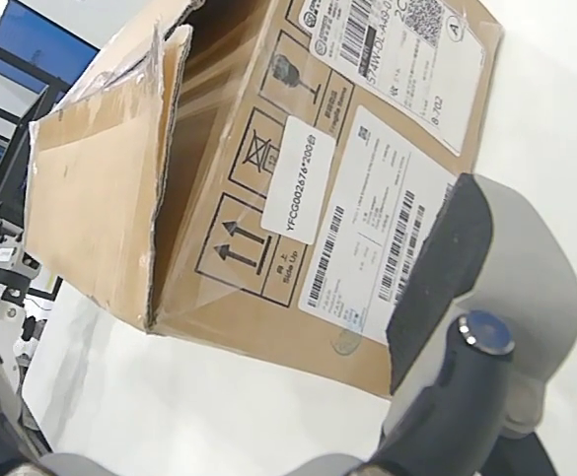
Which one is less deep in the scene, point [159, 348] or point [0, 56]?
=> point [159, 348]
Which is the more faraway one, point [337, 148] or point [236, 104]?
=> point [337, 148]
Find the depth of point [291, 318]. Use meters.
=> 0.219 metres
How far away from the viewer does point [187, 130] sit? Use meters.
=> 0.213 metres
